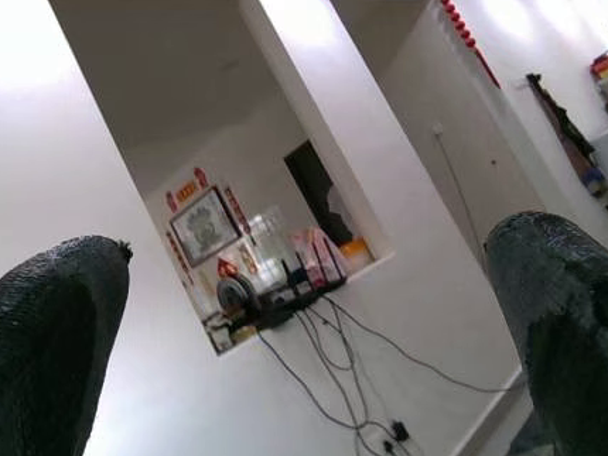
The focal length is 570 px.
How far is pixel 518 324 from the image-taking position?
94 millimetres

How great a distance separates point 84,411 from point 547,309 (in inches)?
2.59

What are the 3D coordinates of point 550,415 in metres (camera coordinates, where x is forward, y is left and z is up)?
(0.084, -0.034, -0.026)

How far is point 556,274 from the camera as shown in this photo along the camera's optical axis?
8.1cm

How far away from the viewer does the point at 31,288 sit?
0.241ft

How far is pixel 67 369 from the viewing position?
75mm

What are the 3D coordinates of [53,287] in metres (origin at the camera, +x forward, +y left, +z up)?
(0.076, 0.034, -0.008)

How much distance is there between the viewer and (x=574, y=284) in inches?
3.03

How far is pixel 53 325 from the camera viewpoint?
72 mm

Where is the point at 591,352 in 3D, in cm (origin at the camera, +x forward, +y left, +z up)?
(7.4, -3.5, -1.5)

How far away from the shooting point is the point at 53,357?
7.1 centimetres

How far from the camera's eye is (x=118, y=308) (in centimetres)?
9.5

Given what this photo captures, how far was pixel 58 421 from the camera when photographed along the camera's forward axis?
7.3 centimetres
